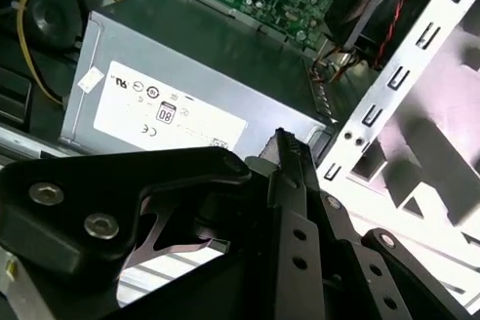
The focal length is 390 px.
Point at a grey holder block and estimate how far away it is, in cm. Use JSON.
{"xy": [477, 212], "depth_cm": 25.4}
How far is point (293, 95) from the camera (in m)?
0.228
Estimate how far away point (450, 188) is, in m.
0.289
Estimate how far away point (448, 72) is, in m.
0.344
